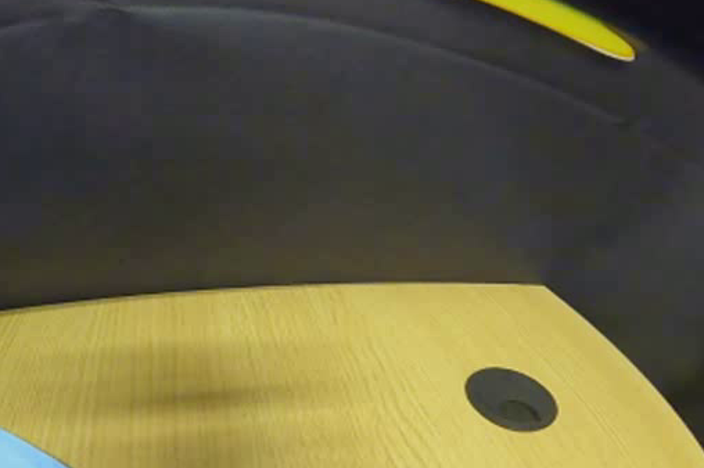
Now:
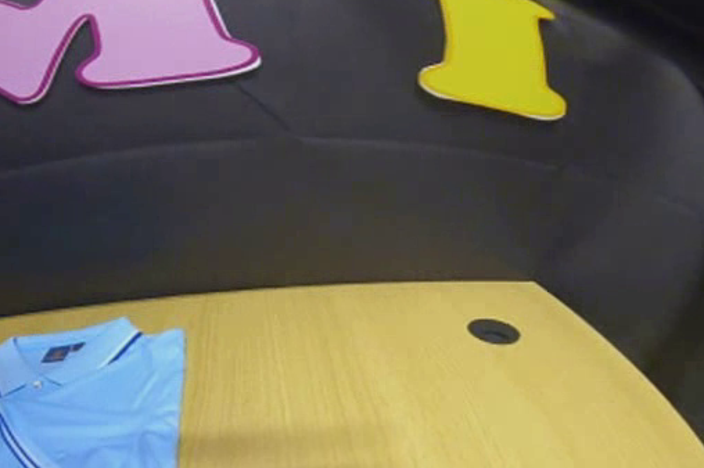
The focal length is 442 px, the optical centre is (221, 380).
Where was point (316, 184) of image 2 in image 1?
[173, 95]
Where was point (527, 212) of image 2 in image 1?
[560, 183]
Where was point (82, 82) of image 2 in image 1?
out of view
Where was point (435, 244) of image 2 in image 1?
[408, 222]
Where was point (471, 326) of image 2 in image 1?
[474, 386]
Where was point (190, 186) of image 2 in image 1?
out of view
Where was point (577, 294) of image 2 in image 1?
[591, 307]
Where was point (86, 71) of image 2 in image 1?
out of view
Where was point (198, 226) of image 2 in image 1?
out of view
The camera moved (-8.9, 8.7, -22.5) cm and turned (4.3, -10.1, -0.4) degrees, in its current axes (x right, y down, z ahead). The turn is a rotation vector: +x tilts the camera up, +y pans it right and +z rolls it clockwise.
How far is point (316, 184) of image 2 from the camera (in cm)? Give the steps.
Same point in image 1: (173, 95)
Lens distortion: too large to triangulate
Depth ≈ 40.7 cm
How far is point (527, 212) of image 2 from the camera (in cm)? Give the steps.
Same point in image 1: (560, 183)
Lens distortion: too large to triangulate
Depth ≈ 41.2 cm
